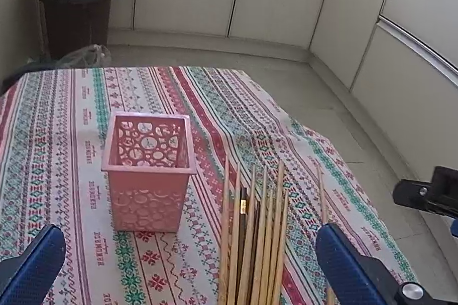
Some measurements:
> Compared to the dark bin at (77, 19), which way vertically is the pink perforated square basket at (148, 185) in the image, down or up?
down
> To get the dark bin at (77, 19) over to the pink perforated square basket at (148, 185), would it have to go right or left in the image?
right
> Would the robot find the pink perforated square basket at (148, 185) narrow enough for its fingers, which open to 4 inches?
yes
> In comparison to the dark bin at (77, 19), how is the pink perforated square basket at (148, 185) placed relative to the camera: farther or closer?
closer
